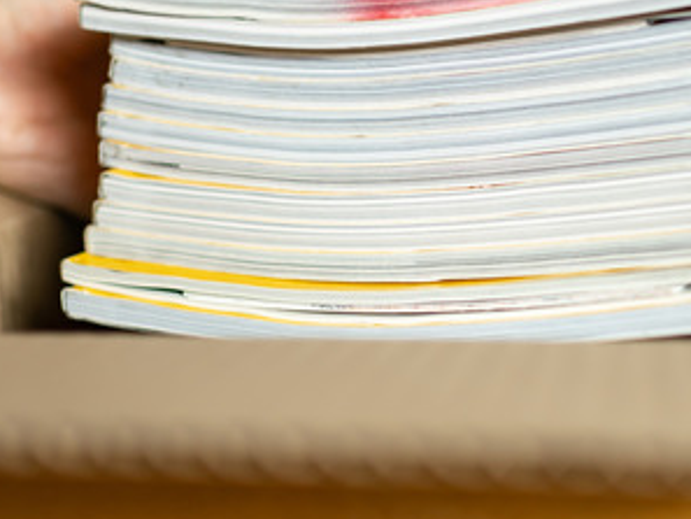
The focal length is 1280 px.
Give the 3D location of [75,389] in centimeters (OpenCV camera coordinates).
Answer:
(-8, 4, 39)

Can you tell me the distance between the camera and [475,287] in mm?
555

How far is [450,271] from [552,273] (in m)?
0.05

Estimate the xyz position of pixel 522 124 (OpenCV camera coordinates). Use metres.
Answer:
(0.08, -0.06, 0.55)

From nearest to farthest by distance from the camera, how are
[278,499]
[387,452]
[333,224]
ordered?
[387,452] < [278,499] < [333,224]

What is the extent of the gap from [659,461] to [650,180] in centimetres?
23

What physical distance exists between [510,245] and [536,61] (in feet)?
0.26

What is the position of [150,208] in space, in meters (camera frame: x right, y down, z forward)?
(-0.09, -0.02, 0.61)

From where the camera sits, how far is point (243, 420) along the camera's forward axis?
351 millimetres

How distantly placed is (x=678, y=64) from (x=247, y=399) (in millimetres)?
257

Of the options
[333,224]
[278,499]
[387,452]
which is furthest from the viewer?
[333,224]

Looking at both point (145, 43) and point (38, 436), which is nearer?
point (38, 436)

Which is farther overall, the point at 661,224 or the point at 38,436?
the point at 661,224

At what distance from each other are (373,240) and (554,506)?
16 centimetres

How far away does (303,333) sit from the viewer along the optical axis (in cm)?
56

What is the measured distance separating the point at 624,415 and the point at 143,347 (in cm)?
18

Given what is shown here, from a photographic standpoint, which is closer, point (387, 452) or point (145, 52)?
point (387, 452)

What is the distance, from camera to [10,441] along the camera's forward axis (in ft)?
1.16

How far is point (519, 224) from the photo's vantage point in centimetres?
55

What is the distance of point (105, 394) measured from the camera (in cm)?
38

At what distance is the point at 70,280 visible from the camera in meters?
0.60

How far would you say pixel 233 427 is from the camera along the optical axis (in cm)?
35

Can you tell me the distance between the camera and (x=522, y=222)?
55 centimetres
